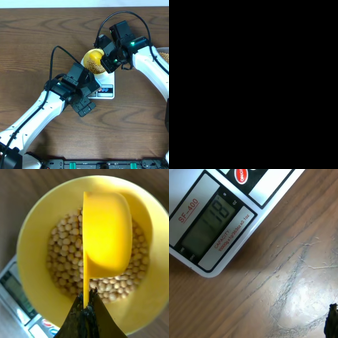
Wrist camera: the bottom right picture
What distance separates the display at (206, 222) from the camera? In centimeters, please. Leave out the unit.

14.9

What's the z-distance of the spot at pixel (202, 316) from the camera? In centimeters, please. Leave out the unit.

18.1

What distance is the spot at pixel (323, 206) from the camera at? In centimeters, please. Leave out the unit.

17.1

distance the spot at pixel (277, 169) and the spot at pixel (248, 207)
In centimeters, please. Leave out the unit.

3.9

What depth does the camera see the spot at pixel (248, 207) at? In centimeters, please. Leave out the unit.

15.2

